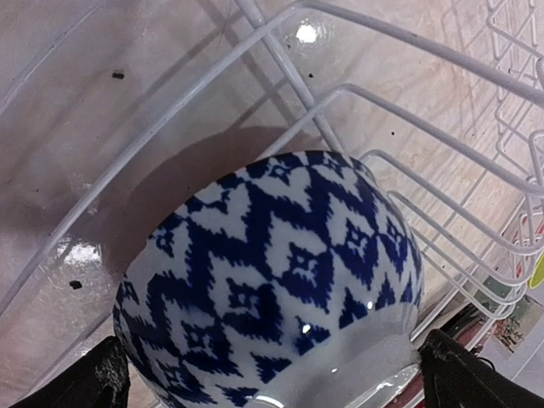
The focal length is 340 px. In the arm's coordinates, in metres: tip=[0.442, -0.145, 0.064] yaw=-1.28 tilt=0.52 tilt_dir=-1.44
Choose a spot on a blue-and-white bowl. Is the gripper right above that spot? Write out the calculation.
Blue-and-white bowl: pixel (268, 302)
Where the gripper would land: (202, 252)
Gap right in the picture ≈ -0.005 m (as if seen from straight overhead; perspective puts the point's pixel right of the landing spot)
Gap up in the picture ≈ 0.034 m (as if seen from straight overhead; perspective puts the point's pixel below the landing spot)
Picture right, in the arm's axes = (cos(yaw), sin(yaw)) = (cos(-1.28), sin(-1.28)) = (0.287, -0.958)
Picture up, in the arm's axes = (-sin(yaw), cos(yaw)) = (0.958, 0.287)
Move = gap right · picture right + gap up · picture up = -0.005 · (0.287, -0.958) + 0.034 · (0.958, 0.287) = (0.031, 0.015) m
Target = tip + move = (0.442, -0.145) + (0.031, 0.015) = (0.473, -0.130) m
Length of the move = √(0.031² + 0.015²) = 0.034 m
Lined up (within 0.02 m)? 0.034 ≥ 0.02, so no
